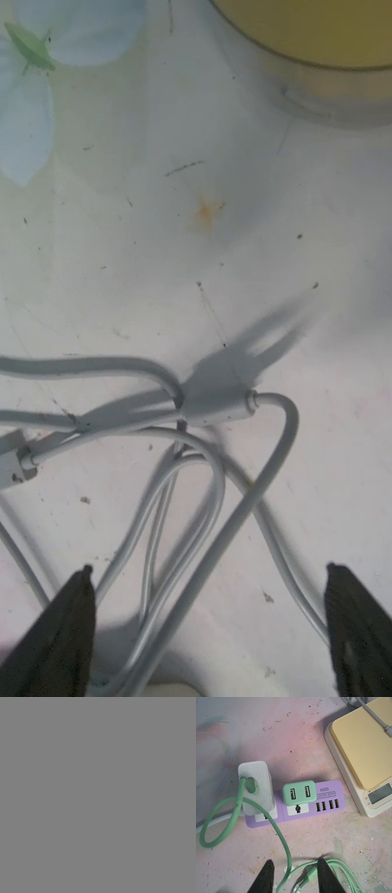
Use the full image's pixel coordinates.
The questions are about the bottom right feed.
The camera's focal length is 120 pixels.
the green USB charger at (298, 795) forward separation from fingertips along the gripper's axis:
7 cm
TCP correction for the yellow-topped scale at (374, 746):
13 cm right, 6 cm up
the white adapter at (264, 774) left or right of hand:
Left
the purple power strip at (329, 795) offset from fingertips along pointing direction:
11 cm
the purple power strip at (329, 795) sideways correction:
5 cm right
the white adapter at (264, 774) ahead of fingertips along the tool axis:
6 cm
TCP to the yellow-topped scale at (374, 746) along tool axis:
15 cm
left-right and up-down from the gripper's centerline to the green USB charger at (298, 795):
0 cm right, 2 cm up
